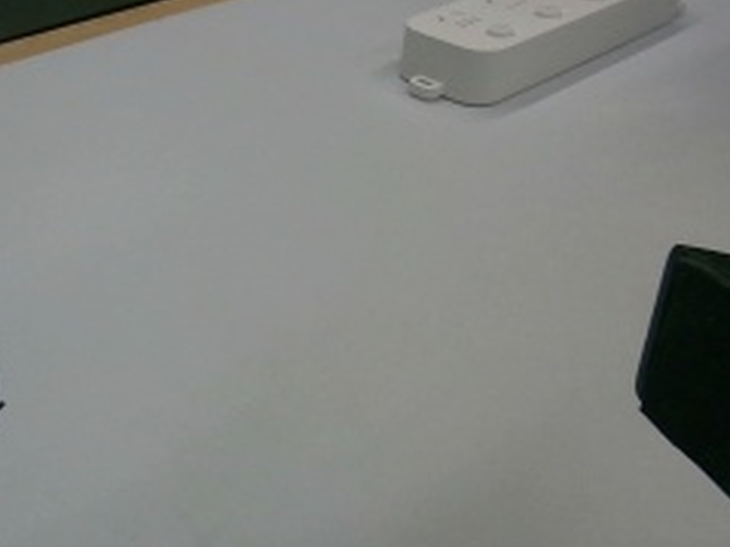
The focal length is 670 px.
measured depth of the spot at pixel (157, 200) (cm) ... 30.6
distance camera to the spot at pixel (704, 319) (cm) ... 8.6
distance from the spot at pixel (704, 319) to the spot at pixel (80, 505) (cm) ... 16.7
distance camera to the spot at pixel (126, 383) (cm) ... 21.7
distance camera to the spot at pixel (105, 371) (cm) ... 22.1
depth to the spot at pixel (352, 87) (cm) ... 40.4
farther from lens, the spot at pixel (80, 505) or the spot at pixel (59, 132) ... spot at pixel (59, 132)
